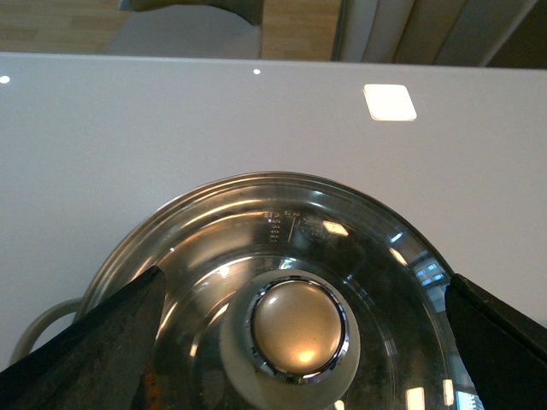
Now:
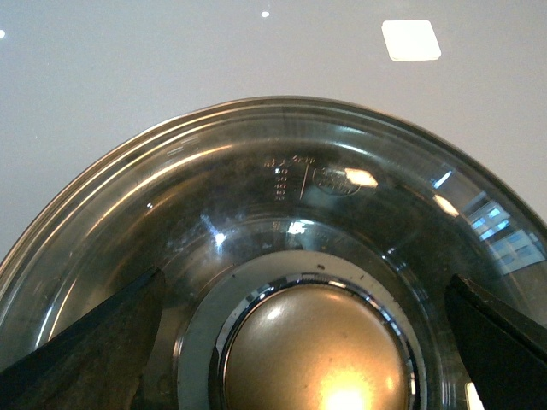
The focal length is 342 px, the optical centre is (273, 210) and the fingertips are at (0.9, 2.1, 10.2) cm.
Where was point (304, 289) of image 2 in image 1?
[294, 284]
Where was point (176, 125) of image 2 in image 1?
[204, 186]
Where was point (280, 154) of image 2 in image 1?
[276, 209]
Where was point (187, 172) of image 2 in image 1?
[214, 218]
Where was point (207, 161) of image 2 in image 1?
[226, 211]
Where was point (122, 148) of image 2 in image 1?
[170, 203]
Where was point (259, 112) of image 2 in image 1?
[263, 181]
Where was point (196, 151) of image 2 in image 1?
[219, 205]
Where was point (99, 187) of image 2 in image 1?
[154, 229]
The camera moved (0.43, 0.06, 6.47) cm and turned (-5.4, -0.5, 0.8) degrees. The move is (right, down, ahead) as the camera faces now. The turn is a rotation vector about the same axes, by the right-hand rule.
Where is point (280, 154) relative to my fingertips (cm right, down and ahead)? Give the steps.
Same point in image 1: (276, 209)
Lens distortion: small, but the parallax is too slight for a reliable depth
Depth ≈ 17.4 cm
Right of the camera = (x - centre x) * depth / focal length = (280 - 273) * 17.4 / 342 = 0.4 cm
Down from the camera = (y - centre y) * depth / focal length = (154 - 210) * 17.4 / 342 = -2.8 cm
From the fingertips = (right, down, depth) - fingertips = (0.4, -2.8, 17.4) - (0.9, 2.1, 10.2) = (-0.5, -4.9, 7.2) cm
Would closing now pinch that exact spot? no
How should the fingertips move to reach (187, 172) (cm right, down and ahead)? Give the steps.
Same point in image 1: (214, 218)
Lens distortion: small
Corrected for the turn = (214, 218) rotated by (5.4, 0.5, -0.8) degrees = (217, 187)
Disparity in x = 217 - 187 = 30 px
Pixels from centre = 217 - 273 = -56 px
Depth = (focal length * move right - pixels from centre * move ahead) / disparity = (342 * 0.43 - (-56) * 6.47) / 30 = (147.06 - (-362.32)) / 30 = 509.38 / 30 = 17.0 cm
Right of the camera = (x - centre x) * depth / focal length = (187 - 273) * 17.0 / 342 = -4.3 cm
Down from the camera = (y - centre y) * depth / focal length = (172 - 210) * 17.0 / 342 = -1.9 cm
From the fingertips = (right, down, depth) - fingertips = (-4.3, -1.9, 17.0) - (0.9, 2.1, 10.2) = (-5.2, -4.0, 6.8) cm
Would closing now pinch that exact spot? no
